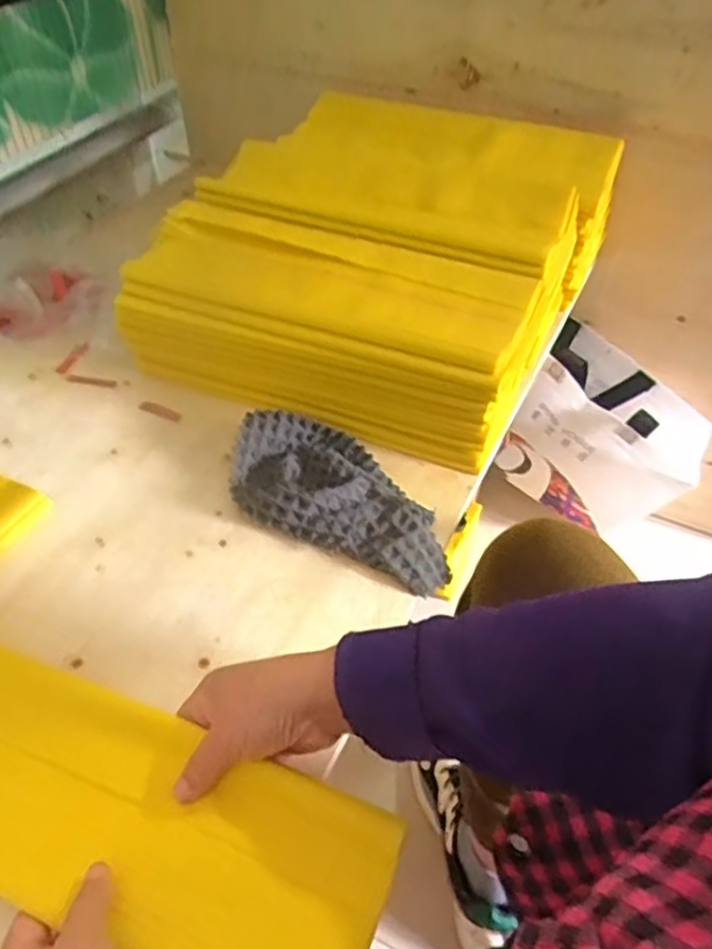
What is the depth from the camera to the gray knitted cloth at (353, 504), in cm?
58.3
